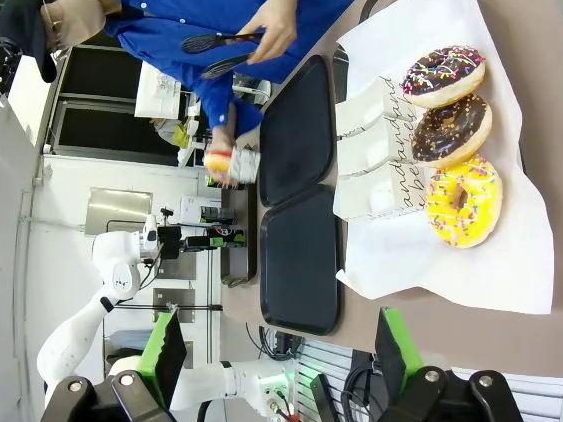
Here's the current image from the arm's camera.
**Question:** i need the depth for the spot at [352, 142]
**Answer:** 0.484 m

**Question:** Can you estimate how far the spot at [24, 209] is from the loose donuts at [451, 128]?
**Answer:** 4.360 m

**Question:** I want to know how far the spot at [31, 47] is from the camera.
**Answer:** 0.550 m

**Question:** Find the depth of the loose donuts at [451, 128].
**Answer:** 0.322 m

